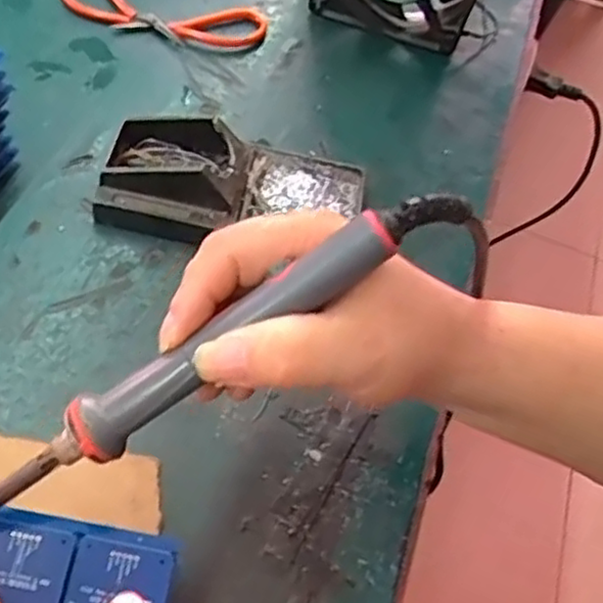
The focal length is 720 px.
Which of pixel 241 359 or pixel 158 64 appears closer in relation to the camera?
pixel 241 359

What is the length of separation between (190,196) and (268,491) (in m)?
0.17

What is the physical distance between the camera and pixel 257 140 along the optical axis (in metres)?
0.50

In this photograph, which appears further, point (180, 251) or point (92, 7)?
point (92, 7)

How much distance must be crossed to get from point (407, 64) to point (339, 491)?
350 mm

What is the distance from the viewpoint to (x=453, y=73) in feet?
1.85

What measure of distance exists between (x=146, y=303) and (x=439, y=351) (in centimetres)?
18.5

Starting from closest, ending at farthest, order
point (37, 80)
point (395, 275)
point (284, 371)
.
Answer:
point (284, 371)
point (395, 275)
point (37, 80)

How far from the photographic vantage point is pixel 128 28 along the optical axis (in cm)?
53.5

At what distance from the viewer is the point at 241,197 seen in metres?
0.45

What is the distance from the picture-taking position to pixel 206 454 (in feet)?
1.19

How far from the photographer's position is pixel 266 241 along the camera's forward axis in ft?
0.86

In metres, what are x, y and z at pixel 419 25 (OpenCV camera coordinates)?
(0.089, -0.213, 0.570)

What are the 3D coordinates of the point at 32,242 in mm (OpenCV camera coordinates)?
(-161, -35, 414)

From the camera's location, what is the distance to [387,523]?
0.36 m

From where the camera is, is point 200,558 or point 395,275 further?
point 200,558

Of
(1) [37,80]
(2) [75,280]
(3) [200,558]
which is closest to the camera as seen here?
(3) [200,558]

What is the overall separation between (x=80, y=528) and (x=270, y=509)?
0.10 meters

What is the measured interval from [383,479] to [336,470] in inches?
0.97

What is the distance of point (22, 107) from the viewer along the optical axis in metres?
0.48

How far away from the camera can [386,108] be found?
1.739ft

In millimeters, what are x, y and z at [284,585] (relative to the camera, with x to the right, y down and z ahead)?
(-9, 130, 334)

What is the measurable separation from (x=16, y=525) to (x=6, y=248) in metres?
0.18
